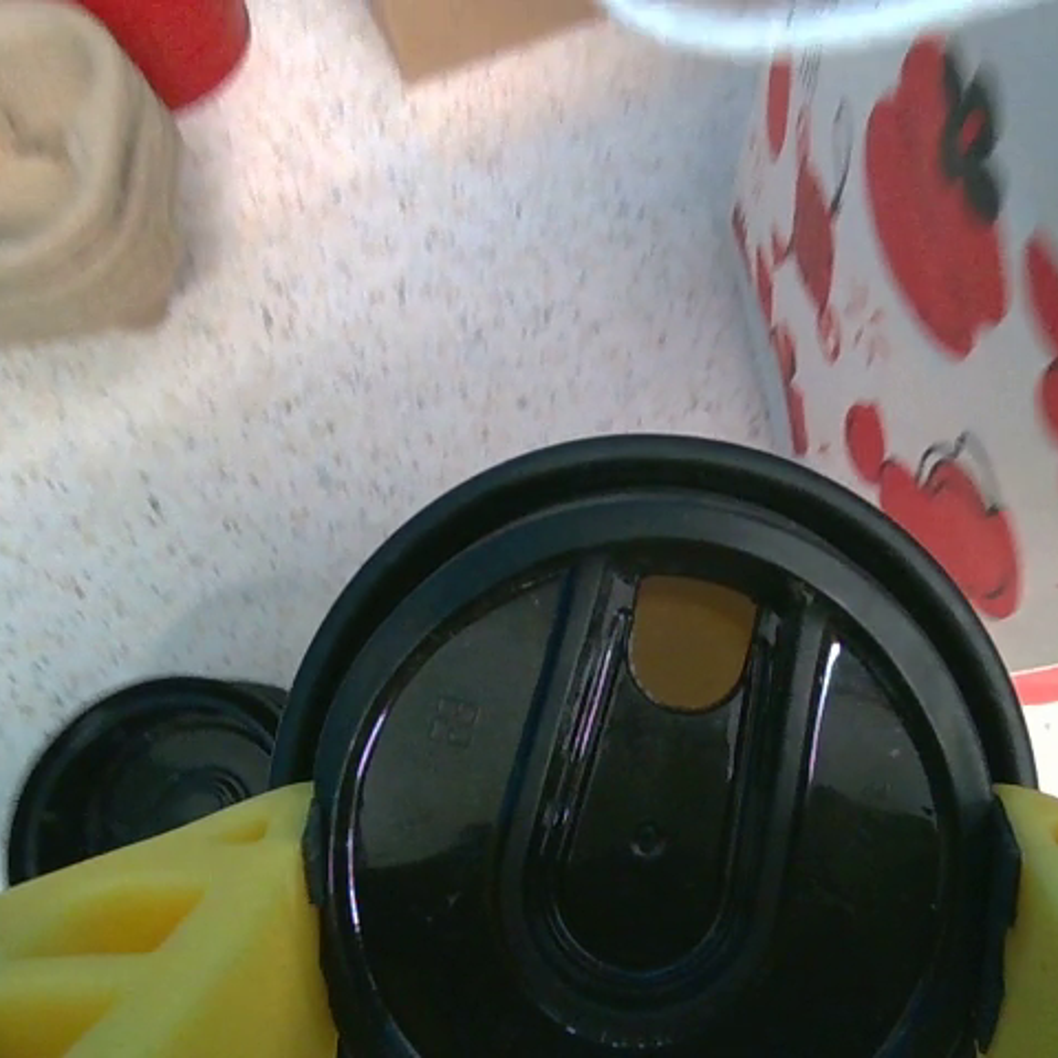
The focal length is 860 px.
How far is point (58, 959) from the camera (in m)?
0.06
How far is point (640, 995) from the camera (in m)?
0.08
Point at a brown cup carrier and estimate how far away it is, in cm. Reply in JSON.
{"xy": [31, 270], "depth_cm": 26.2}
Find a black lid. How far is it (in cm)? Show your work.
Pixel: (574, 858)
Opposite edges: (281, 747), (1028, 747)
Size in the image = 1028 - 281 = 747 px
True size: about 7.9 cm
Depth = focal length * true size / size in the image = 860 * 7.9 / 747 = 9.1 cm
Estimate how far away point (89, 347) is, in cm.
34.2
